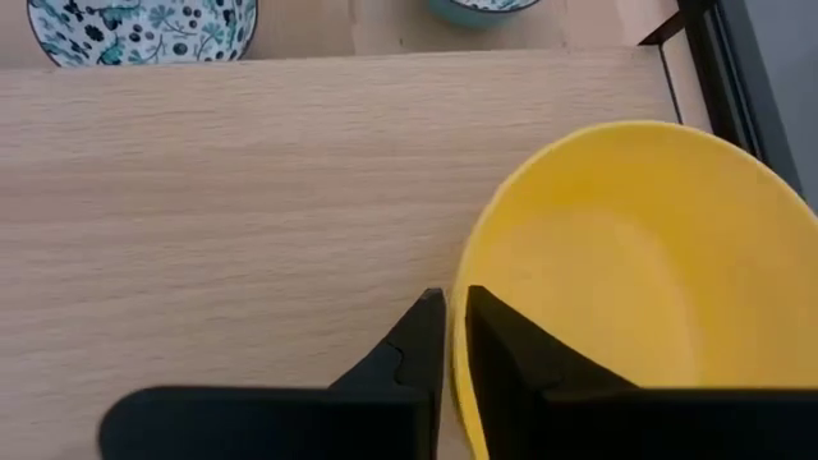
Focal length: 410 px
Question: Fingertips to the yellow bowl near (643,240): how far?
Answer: 0.077m.

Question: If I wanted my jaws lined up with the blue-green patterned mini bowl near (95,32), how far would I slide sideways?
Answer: Left by 0.199m.

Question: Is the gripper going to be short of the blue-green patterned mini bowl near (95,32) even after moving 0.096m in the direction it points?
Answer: Yes.

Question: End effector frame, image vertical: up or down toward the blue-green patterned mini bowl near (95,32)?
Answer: Up.

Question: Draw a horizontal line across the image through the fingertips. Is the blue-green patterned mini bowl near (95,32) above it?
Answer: Yes.

